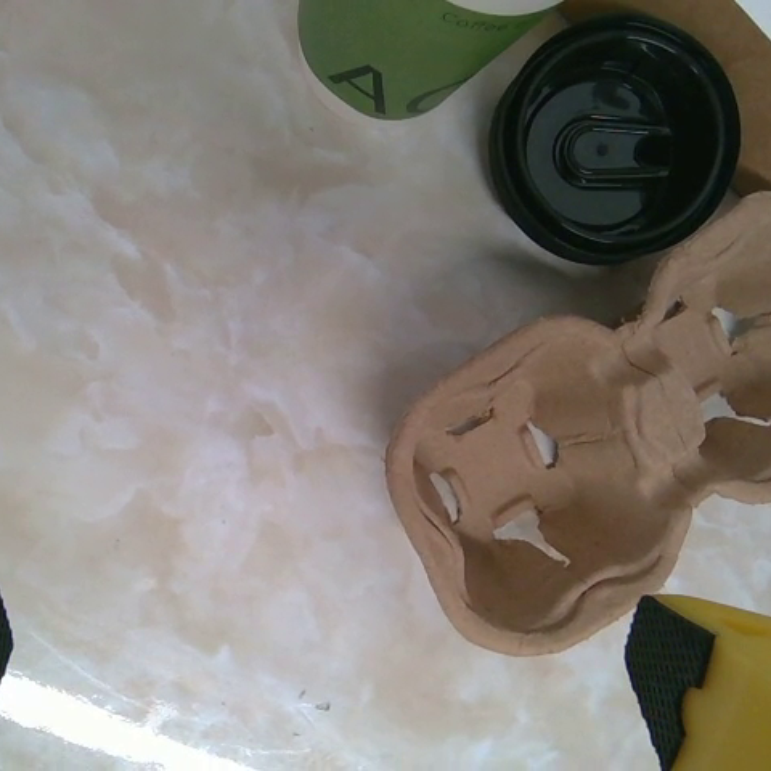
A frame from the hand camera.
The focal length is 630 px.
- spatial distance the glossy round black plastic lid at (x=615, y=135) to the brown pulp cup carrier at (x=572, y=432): 11.9 cm
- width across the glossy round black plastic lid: 9.3 cm
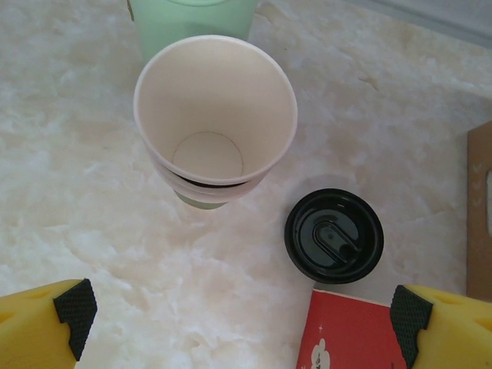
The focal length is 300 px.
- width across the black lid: 9.3 cm
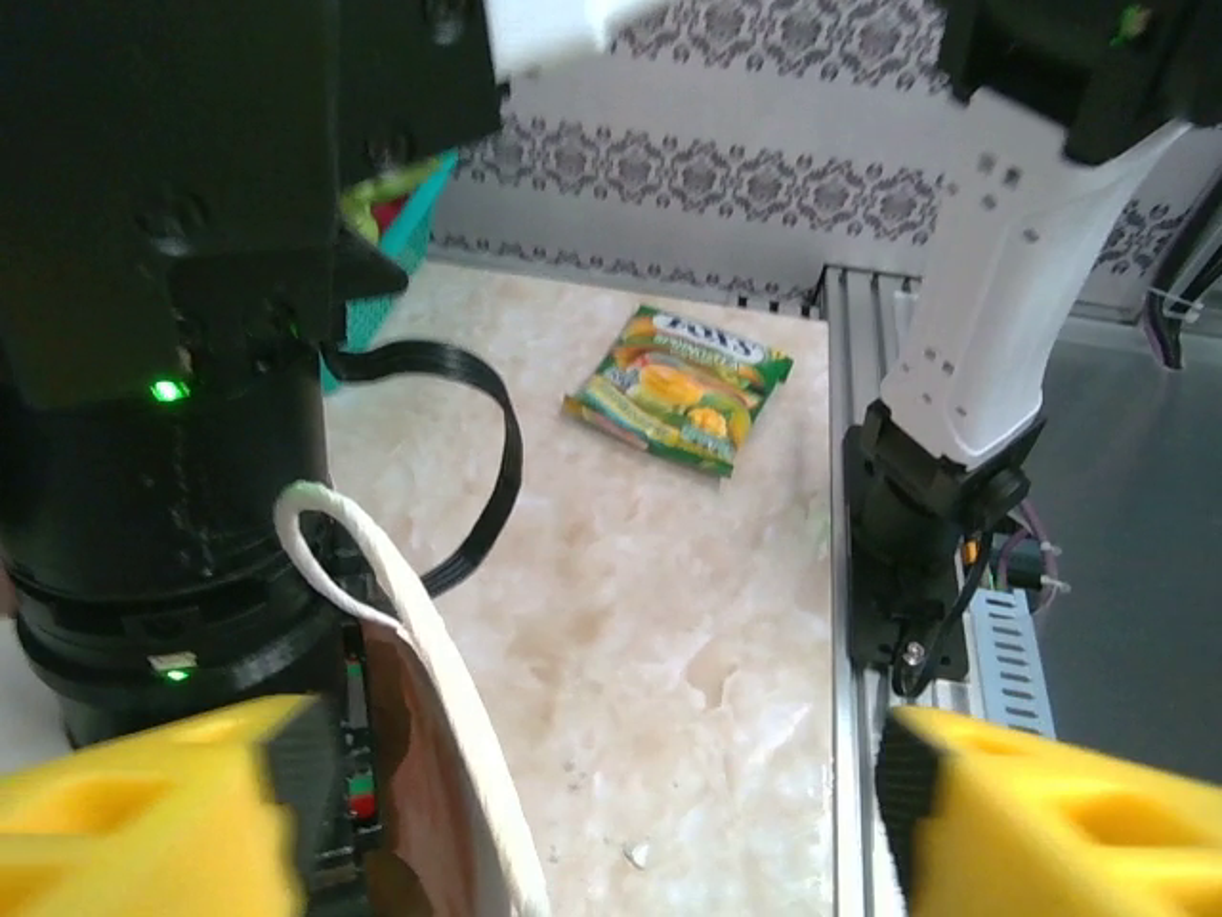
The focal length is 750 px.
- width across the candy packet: 12.6 cm
